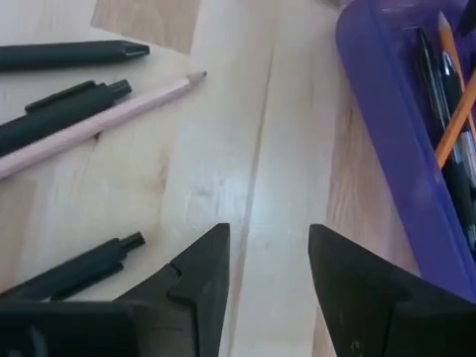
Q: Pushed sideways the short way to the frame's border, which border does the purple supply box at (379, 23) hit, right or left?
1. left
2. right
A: 2. right
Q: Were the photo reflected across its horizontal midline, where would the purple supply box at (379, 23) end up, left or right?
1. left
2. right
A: 2. right
